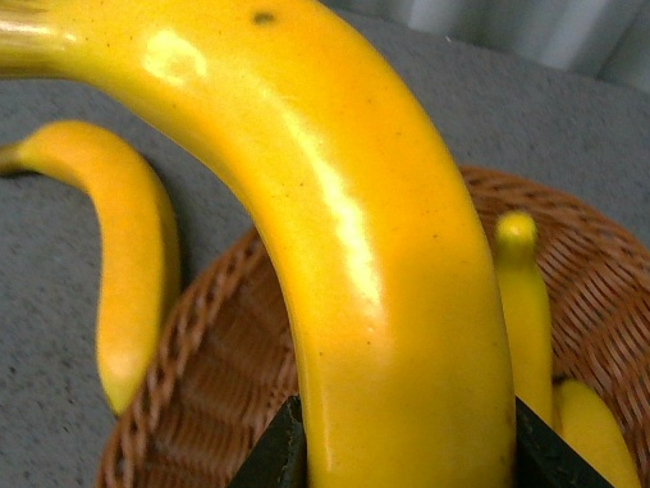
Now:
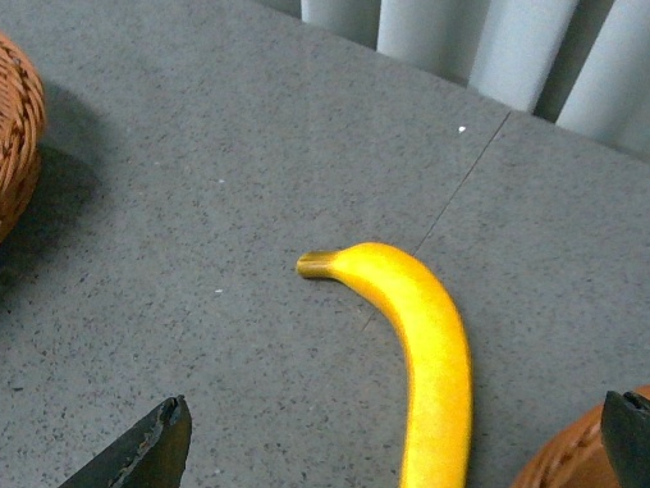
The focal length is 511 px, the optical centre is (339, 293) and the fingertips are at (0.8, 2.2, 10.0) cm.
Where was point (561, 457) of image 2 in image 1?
[226, 271]
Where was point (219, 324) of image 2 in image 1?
out of view
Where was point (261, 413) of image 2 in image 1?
out of view
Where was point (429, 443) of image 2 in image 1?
[121, 299]
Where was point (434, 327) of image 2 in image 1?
[120, 187]
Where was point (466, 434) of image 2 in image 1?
[158, 281]
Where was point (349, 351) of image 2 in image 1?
[58, 240]
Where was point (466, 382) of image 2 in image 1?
[155, 230]
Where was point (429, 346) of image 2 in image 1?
[115, 205]
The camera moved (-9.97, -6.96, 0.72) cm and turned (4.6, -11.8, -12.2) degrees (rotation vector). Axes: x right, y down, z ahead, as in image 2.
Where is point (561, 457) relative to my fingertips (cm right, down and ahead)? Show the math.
Match in image 1: (226, 271)
Lens distortion: small
Corrected for the turn = (226, 271) rotated by (-4.6, 11.8, 12.2) degrees = (335, 300)
Shift in x = 335 - 561 = -226 px
Pixels from centre = 335 - 339 = -4 px
Depth = (focal length × move right - pixels from centre × move ahead) / shift = (511 × (-9.97) - (-4) × 0.72) / (-226) = (-5094.67 - (-2.88)) / (-226) = -5091.79 / (-226) = 22.5 cm
Right of the camera = (x - centre x) × depth / focal length = (561 - 339) × 22.5 / 511 = 9.8 cm
Down from the camera = (y - centre y) × depth / focal length = (457 - 293) × 22.5 / 511 = 7.2 cm
From the fingertips = (right, down, depth) - fingertips = (9.8, 7.2, 22.5) - (0.8, 2.2, 10.0) = (9.0, 5.0, 12.5) cm
Is that point where the fingertips would close? no
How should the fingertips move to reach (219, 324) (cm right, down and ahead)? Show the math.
Match in image 1: out of view, so can't triangulate
Estimated depth ≈ 32.6 cm
Right of the camera = (x - centre x) × depth / focal length = (219 - 339) × 32.6 / 511 = -7.7 cm
Down from the camera = (y - centre y) × depth / focal length = (324 - 293) × 32.6 / 511 = 2.0 cm
From the fingertips = (right, down, depth) - fingertips = (-7.7, 2.0, 32.6) - (0.8, 2.2, 10.0) = (-8.5, -0.2, 22.6) cm
Is that point where the fingertips would close? no
